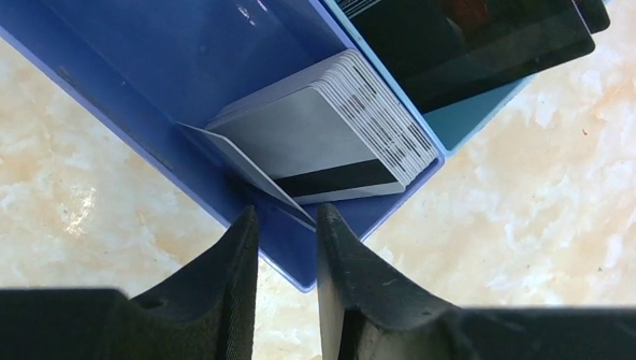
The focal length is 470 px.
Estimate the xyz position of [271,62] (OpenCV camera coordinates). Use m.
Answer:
(-0.022, -0.054, 0.212)

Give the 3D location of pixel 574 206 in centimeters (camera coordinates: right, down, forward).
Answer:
(16.5, 1.7, 31.1)

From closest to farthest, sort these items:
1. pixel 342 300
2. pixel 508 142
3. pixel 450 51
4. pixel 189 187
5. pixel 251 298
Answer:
1. pixel 342 300
2. pixel 251 298
3. pixel 189 187
4. pixel 450 51
5. pixel 508 142

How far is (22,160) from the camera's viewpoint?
7.68 inches

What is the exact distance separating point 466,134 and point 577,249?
0.657 feet

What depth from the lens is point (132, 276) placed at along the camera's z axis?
0.752 ft

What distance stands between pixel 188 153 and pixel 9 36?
3.23 inches

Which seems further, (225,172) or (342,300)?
(225,172)

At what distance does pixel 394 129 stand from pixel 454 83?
4.3 cm

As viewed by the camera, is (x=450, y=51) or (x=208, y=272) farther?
(x=450, y=51)

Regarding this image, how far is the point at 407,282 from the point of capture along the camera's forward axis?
0.087 meters

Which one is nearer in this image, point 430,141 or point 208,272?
point 208,272

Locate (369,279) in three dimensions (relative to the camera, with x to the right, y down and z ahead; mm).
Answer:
(9, 19, 90)

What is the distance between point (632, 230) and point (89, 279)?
0.349 meters

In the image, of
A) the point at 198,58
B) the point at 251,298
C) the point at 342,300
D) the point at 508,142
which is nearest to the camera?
the point at 342,300

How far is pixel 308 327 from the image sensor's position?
27.4 cm

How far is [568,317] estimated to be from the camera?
1.36 inches

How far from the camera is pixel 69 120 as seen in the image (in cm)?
19.6

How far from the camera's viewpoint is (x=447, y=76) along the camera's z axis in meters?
0.187

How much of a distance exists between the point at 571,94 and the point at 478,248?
0.107m

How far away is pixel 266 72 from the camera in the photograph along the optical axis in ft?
0.698

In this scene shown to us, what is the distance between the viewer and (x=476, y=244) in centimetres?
29.4

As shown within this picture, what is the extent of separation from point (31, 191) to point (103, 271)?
51 millimetres
